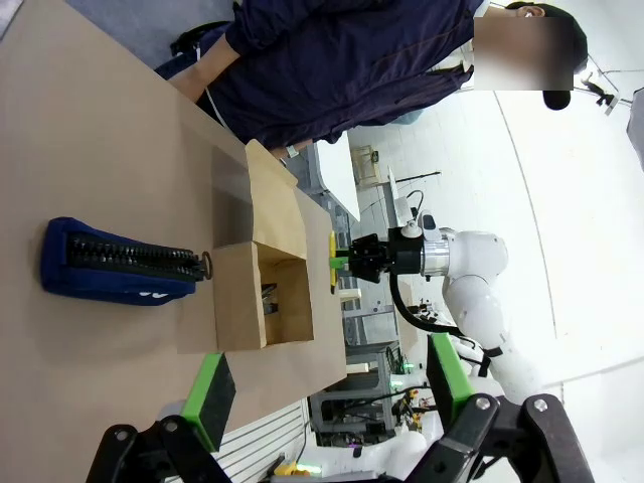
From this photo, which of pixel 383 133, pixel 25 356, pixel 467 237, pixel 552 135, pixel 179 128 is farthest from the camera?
pixel 383 133

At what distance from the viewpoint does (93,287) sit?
308 mm

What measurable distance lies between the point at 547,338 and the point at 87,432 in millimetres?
4437

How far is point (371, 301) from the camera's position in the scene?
13.904 ft

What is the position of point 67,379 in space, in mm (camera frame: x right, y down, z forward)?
(-277, 145, 309)

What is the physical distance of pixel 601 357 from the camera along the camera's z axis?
10.514 feet

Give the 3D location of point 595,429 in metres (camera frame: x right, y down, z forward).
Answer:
(3.209, 2.147, 3.025)

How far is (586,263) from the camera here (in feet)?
11.491

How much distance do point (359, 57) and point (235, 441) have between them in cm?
88.3

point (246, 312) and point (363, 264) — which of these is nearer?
point (246, 312)

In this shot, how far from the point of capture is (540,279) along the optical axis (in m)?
3.744

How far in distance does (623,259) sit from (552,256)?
3.131ft

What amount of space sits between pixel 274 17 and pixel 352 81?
0.204 metres

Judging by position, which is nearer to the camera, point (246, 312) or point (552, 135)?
point (246, 312)

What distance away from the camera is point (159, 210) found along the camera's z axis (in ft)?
1.664

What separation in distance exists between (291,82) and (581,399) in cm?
449.4

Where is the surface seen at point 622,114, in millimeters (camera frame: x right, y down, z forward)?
(3985, -1765, 3416)

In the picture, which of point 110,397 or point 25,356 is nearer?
point 25,356

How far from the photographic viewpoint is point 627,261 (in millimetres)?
3231

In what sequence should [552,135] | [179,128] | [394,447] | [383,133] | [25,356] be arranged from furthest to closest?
[383,133] > [552,135] > [394,447] > [179,128] > [25,356]

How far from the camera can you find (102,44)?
1.319 feet

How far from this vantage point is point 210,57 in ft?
2.197

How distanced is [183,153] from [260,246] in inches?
8.41
